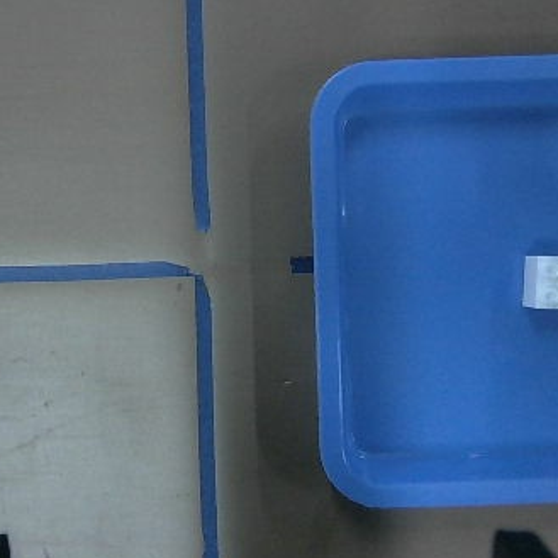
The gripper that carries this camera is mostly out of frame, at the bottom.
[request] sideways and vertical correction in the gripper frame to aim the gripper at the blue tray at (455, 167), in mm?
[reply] 149 mm to the right and 77 mm up
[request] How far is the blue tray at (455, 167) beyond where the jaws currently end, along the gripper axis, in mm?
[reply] 346 mm
